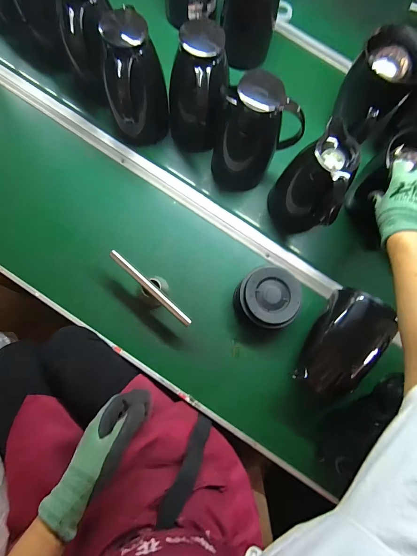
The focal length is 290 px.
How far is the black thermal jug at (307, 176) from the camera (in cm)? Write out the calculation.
Edges: (358, 143), (277, 229)
Physical size ≈ 23.0 cm
Size in the image = √((358 - 277)² + (229 - 143)²) = 118 px
Distance from the camera = focal length · physical size / size in the image = 290 · 23.0 / 118 = 56.5 cm
